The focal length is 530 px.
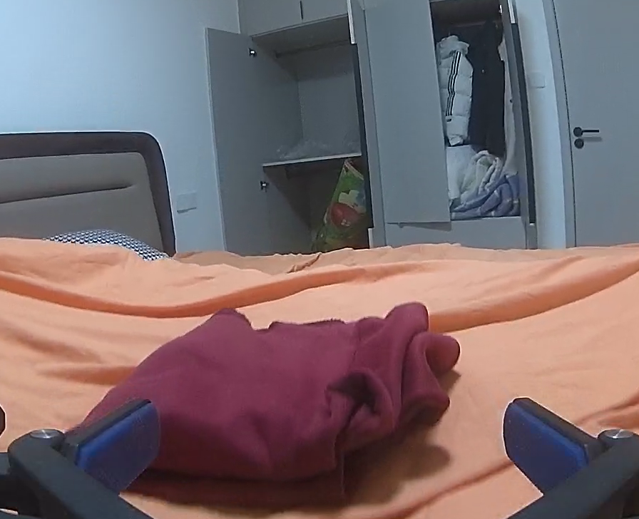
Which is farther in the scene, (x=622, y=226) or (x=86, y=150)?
(x=622, y=226)

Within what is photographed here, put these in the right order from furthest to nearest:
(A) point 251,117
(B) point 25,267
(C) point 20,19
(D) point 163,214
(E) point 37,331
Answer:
(A) point 251,117 > (D) point 163,214 > (C) point 20,19 > (B) point 25,267 > (E) point 37,331

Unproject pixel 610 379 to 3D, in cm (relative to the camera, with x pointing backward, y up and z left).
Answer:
(-40.0, -10.1, -24.8)

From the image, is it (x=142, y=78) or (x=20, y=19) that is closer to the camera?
(x=20, y=19)

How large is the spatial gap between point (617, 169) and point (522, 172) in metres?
0.526

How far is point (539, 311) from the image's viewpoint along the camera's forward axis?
623mm

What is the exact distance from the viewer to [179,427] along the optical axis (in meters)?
0.292

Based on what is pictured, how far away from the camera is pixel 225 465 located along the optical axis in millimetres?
284

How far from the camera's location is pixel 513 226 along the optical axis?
2.722 meters

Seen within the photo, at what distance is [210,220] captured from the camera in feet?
9.401

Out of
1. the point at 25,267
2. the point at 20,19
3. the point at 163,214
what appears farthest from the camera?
the point at 163,214

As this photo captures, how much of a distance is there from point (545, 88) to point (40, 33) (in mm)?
2414

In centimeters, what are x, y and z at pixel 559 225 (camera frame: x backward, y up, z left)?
(-263.5, 18.7, -126.8)

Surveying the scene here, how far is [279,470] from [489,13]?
3.035 meters

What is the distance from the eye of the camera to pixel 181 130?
2659 mm

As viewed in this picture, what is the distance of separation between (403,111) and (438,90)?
0.225m

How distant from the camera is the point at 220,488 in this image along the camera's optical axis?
0.288m

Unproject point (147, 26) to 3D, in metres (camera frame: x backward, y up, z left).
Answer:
(-2.392, 1.161, 0.855)

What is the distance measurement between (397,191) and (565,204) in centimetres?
92.4

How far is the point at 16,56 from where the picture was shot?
5.746 ft

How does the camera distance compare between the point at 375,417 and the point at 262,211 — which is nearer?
the point at 375,417

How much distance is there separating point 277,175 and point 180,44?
1109mm

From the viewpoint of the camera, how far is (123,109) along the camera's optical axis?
2.297 m
